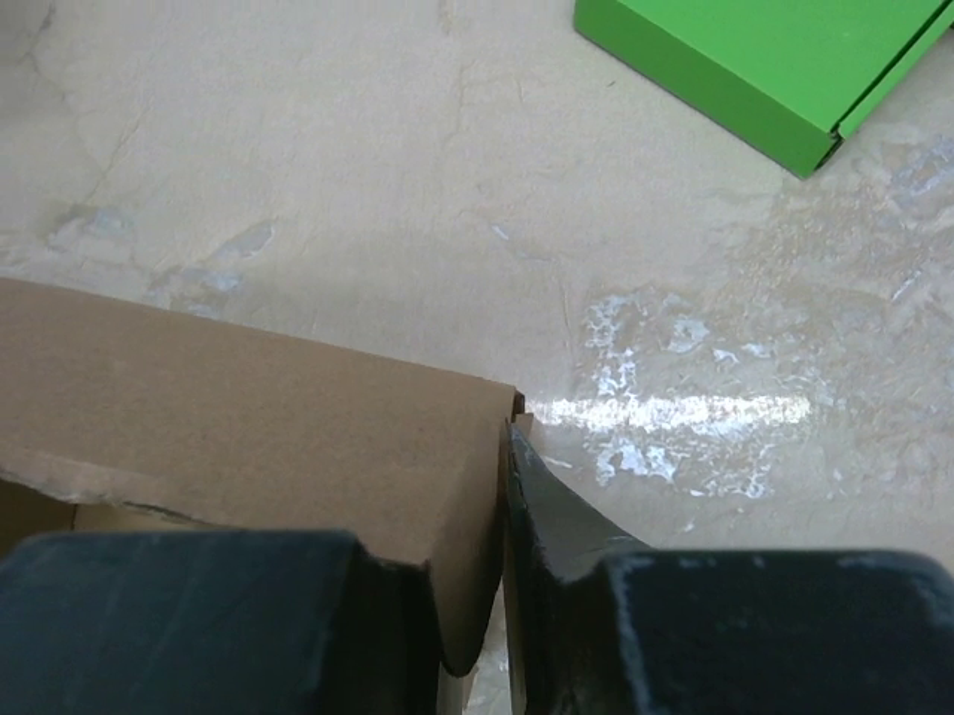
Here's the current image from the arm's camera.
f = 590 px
Which direction and how far sideways to align the fingertips with the box at <790, 75>?
A: left: 11.5 centimetres
B: right: 11.5 centimetres
=> B
After a 9 centimetres push forward along its pointing axis, is the end effector still shy of the box at <790, 75>?
A: Yes
B: No
=> A
